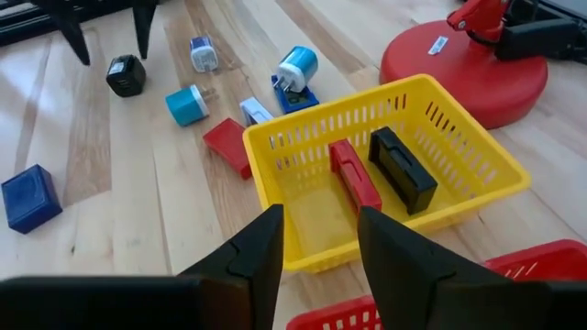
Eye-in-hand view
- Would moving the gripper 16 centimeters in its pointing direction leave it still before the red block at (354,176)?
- No.
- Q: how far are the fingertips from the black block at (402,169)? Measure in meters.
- About 0.123 meters.
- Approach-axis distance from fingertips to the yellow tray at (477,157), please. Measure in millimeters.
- About 94 millimeters.
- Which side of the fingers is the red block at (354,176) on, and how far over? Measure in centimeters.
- Right: 3.2 centimeters.
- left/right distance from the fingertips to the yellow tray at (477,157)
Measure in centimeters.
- Right: 11.3 centimeters.
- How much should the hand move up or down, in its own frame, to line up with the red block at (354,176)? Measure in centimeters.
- Down: 2.5 centimeters.
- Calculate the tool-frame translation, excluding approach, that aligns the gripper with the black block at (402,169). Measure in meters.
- Right: 0.066 meters, down: 0.020 meters.
